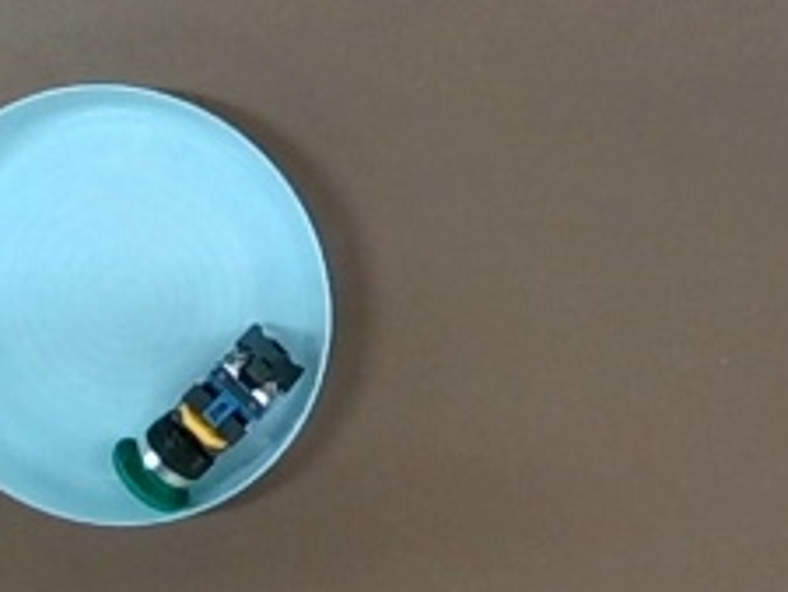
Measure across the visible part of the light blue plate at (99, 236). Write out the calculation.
Real size ≈ 18.3 cm
Opposite edges: (112, 85), (112, 523)
Apparent size = 523 - 85 = 438 px
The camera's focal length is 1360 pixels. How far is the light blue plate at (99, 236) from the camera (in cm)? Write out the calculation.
Distance = focal length · real size / apparent size = 1360 · 18.3 / 438 = 56.8 cm
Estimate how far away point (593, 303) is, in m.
0.56
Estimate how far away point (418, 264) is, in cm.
56.6
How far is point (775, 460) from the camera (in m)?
0.57
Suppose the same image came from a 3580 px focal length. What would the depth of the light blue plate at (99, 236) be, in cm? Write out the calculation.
Distance = focal length · real size / apparent size = 3580 · 18.3 / 438 = 149.6 cm
